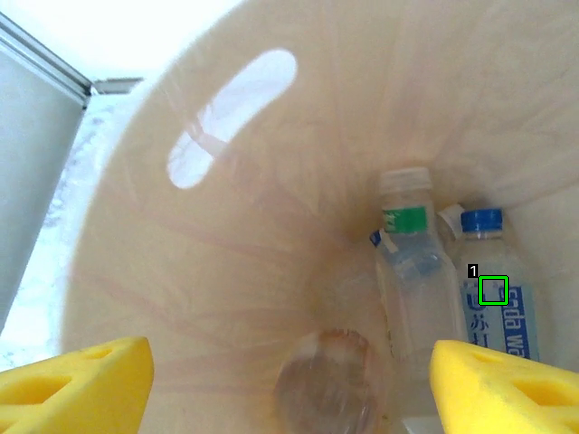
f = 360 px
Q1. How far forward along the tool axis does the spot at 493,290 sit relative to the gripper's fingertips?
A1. About 0.167 m.

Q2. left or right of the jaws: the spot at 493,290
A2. Right.

